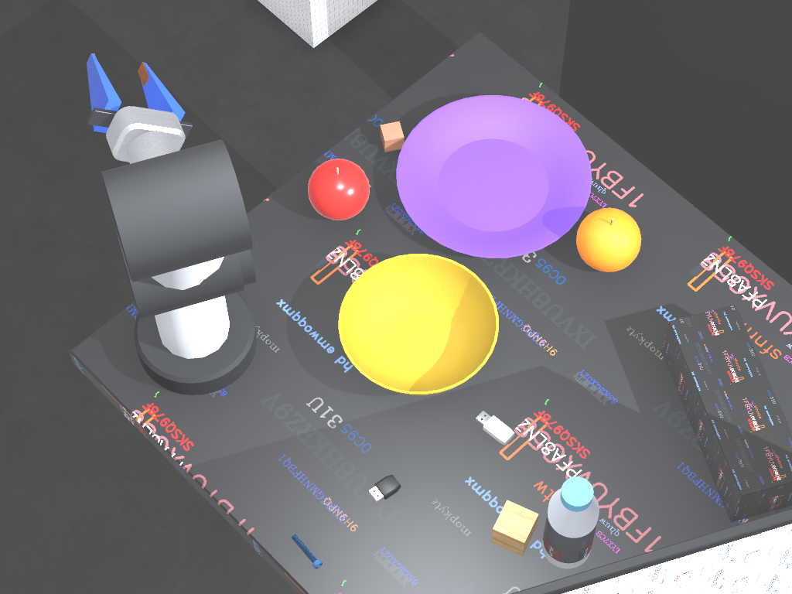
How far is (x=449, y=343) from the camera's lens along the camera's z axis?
1.90 metres

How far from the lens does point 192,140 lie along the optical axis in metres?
2.86

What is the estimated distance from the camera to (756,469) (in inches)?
69.28

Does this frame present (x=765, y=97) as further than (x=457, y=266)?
Yes

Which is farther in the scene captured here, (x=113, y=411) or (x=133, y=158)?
(x=113, y=411)

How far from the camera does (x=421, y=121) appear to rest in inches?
79.45

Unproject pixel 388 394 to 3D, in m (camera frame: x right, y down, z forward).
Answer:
(-0.008, 0.101, 1.877)

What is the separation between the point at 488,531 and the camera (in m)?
1.80

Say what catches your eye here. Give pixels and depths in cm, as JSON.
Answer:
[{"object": "bowl", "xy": [418, 324], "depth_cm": 191.3}]

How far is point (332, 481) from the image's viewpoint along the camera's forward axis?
1.83 metres

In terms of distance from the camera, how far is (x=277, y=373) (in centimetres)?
188.9

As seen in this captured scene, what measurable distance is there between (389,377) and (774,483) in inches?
15.97

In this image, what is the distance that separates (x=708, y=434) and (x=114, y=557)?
1.02 meters

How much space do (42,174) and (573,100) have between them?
35.26 inches

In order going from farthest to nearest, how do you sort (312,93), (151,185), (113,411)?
(312,93) → (113,411) → (151,185)

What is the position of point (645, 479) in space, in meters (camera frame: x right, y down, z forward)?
(0.253, 0.185, 1.827)

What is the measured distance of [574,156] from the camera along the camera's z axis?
2.00 meters

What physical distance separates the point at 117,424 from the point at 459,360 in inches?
34.24
